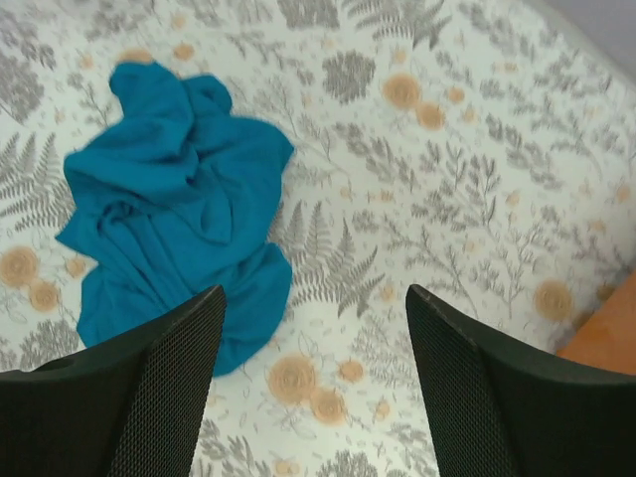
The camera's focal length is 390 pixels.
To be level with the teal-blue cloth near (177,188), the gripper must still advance 16.8 centimeters.
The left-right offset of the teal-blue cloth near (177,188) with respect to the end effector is 12.0 centimeters to the left.
